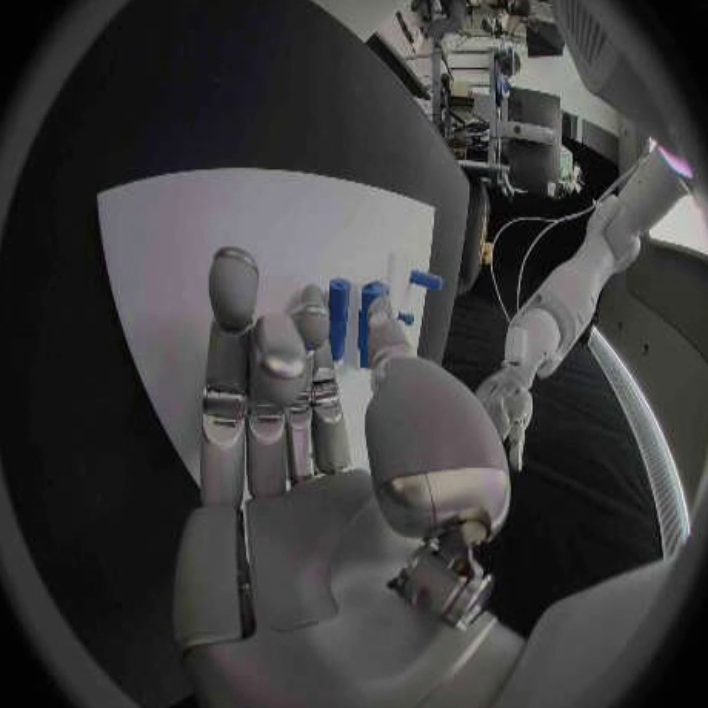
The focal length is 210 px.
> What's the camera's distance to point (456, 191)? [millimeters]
Roughly 399 millimeters from the viewpoint.
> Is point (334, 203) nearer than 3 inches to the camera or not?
no
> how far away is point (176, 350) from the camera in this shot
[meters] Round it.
Its depth is about 0.08 meters.
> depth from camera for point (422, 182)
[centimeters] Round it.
The depth is 25 centimeters.
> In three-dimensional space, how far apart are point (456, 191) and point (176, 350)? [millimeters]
I'd say 557 millimeters.
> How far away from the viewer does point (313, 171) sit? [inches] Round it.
About 5 inches from the camera.
